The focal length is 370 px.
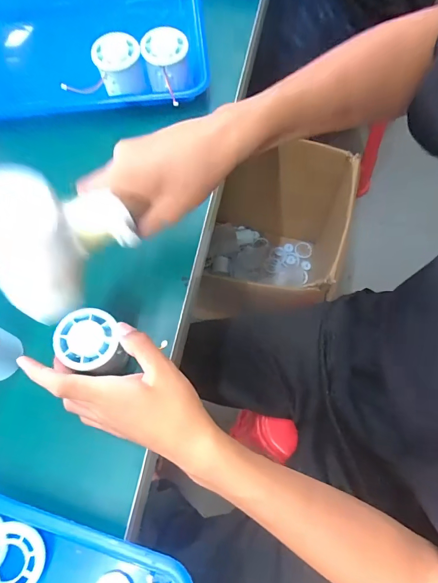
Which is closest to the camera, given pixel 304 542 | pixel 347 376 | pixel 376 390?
pixel 304 542

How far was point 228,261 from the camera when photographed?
117.3 centimetres

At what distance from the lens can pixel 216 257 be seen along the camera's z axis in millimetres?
1178

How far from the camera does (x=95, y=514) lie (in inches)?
12.92

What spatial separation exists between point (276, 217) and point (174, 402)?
952mm

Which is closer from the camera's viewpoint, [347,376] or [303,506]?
[303,506]

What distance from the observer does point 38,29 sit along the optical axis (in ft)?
2.01

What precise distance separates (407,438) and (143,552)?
0.936 ft

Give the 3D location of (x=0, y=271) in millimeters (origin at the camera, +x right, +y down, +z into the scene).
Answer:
(-159, -14, 273)

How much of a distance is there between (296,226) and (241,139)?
2.966 ft

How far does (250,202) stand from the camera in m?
1.14

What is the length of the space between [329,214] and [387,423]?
2.459 ft

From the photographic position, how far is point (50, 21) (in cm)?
60.8

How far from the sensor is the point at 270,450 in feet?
2.05

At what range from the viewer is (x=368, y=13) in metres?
0.91

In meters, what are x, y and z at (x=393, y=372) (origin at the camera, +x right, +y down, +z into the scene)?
(0.198, 0.094, 0.411)

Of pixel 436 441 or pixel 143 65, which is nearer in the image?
pixel 436 441

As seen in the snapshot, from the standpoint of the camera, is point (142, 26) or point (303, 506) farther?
point (142, 26)

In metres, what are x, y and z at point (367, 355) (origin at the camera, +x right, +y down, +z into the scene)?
(0.189, 0.082, 0.460)

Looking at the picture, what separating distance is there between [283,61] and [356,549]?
100.9cm

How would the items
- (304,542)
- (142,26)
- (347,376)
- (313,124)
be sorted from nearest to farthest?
1. (304,542)
2. (313,124)
3. (347,376)
4. (142,26)

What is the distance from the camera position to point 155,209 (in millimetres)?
328

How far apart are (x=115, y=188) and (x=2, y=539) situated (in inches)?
12.27
